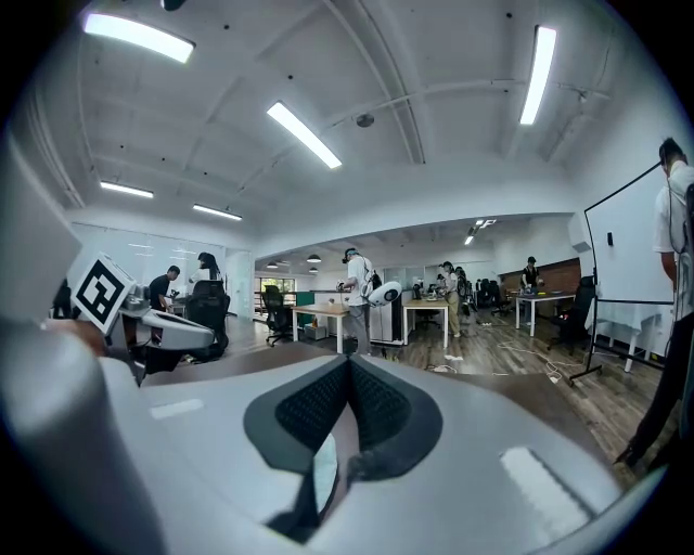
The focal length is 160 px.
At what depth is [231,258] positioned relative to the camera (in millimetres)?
4295

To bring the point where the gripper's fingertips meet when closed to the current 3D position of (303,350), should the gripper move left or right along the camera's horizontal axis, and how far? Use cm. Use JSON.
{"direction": "left", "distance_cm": 23.8}

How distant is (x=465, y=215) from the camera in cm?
212.6

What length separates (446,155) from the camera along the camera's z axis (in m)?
2.243

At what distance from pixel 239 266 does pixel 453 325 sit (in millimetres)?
5736

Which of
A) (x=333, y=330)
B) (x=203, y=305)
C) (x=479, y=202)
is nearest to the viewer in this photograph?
(x=203, y=305)

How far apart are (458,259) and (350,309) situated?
398.6cm

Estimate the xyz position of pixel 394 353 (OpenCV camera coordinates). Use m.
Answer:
(0.659, 1.204, 2.278)

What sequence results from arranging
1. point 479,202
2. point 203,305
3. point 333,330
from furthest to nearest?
point 333,330
point 479,202
point 203,305

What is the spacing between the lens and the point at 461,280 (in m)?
2.800

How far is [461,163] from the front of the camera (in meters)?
2.129

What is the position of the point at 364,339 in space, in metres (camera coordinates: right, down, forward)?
(0.191, 0.865, 2.058)

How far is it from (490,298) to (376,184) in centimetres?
436.6

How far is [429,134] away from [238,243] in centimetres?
521.1

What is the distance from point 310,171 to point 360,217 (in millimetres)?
1476

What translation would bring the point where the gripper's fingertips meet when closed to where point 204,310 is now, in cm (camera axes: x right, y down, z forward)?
(-143.0, 30.7, 117.0)

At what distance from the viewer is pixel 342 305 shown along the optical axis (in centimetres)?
268.9

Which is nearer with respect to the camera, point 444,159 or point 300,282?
point 444,159

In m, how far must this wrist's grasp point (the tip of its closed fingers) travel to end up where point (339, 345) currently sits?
2.163

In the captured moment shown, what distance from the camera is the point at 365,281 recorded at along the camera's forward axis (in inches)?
81.43

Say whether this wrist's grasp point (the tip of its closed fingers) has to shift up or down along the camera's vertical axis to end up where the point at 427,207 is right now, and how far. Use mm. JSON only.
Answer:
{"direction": "up", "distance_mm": 1144}

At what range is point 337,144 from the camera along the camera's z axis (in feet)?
7.671

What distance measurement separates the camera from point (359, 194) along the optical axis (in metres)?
3.047

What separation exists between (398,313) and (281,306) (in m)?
2.040

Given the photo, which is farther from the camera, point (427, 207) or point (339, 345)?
point (427, 207)

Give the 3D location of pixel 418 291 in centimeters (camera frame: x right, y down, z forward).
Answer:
(163.2, 40.9, 376.9)

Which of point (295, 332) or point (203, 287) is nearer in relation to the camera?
point (203, 287)
